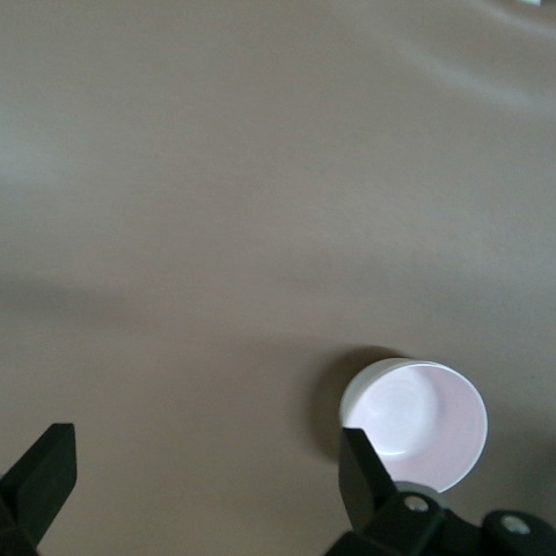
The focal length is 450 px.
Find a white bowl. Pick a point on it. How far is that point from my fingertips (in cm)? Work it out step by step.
Where the fingertips would meet: pixel (208, 452), depth: about 16.4 cm
White bowl: pixel (422, 414), depth: about 39.3 cm
Ahead = object depth - fingertip depth = 39.3 - 16.4 = 22.9 cm
Right of the fingertips: about 17.4 cm
Down from the fingertips: about 5.3 cm
Total distance = sqrt(ahead^2 + right^2 + down^2) = sqrt(22.9^2 + 17.4^2 + 5.3^2) = 29.2 cm
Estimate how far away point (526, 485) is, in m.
0.427
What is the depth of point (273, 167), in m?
0.371
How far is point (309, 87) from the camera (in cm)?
36.4
